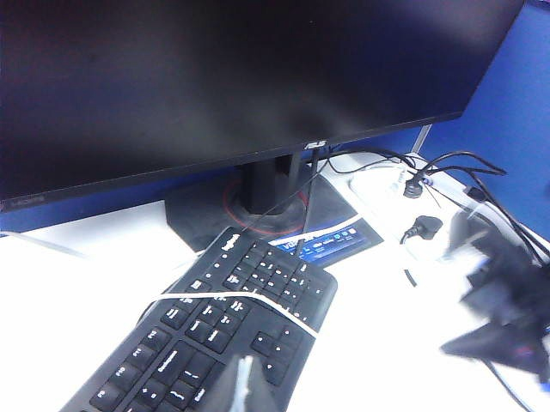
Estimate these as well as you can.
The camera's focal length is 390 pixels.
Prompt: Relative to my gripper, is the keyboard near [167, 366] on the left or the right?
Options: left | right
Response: left

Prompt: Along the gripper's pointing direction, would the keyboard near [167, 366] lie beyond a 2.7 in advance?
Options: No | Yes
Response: Yes

